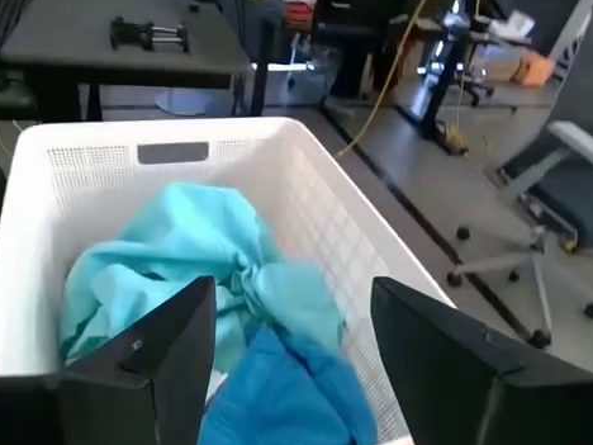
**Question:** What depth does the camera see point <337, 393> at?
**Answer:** around 325 mm

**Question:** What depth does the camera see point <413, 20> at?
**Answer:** around 2253 mm

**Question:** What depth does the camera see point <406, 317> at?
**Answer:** around 88 mm

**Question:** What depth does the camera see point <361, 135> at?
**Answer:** around 3056 mm

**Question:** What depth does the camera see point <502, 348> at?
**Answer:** around 71 mm

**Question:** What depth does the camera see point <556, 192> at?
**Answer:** around 1635 mm

